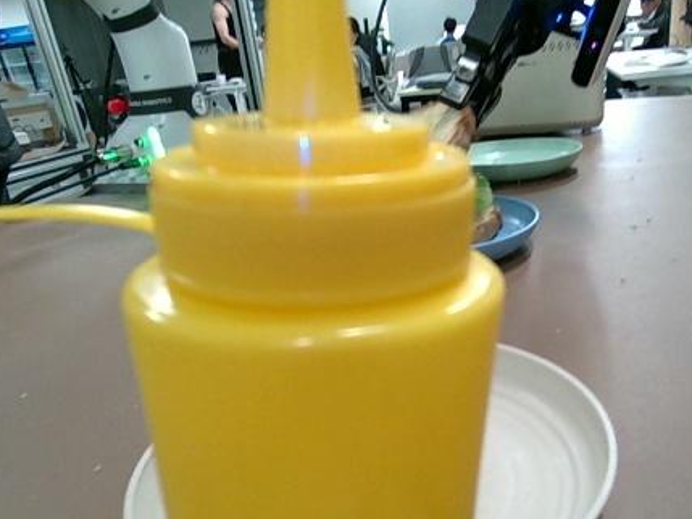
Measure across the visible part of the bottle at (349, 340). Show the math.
Real size ~ 3.9 cm
Endpoints: (131, 340), (494, 340)
Apparent size = 494 - 131 = 363 px
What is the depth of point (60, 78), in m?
1.757
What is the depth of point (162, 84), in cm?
99.1
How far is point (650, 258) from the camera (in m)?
0.505
